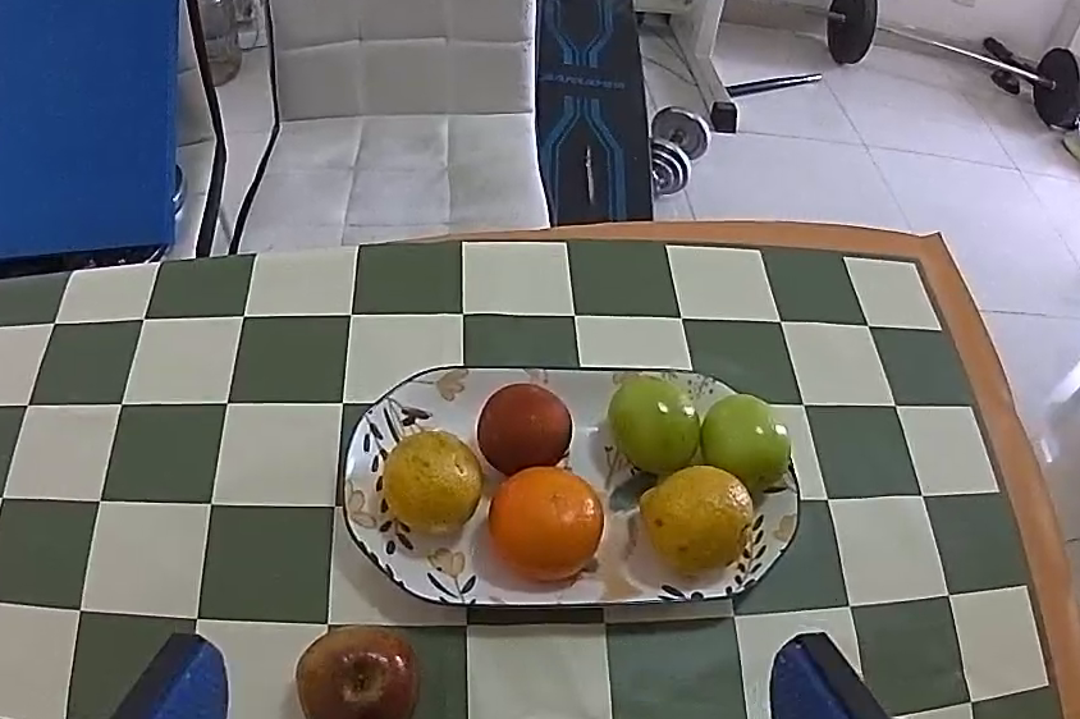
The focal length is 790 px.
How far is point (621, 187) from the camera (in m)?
1.540
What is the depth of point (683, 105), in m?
1.939
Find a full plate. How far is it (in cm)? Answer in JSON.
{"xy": [389, 548], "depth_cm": 44.7}
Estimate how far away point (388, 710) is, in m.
0.370
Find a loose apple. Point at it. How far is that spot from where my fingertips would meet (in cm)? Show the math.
Where the fingertips would meet: pixel (492, 628), depth ≈ 13.1 cm
Loose apple: pixel (356, 685), depth ≈ 36.9 cm
Forward = object depth − fingertip depth = 36.9 − 13.1 = 23.8 cm
Right of the fingertips ≈ -6.8 cm
Down from the fingertips ≈ 9.4 cm
Distance = √(forward² + right² + down²) = √(23.8² + (-6.8)² + 9.4²) = 26.5 cm
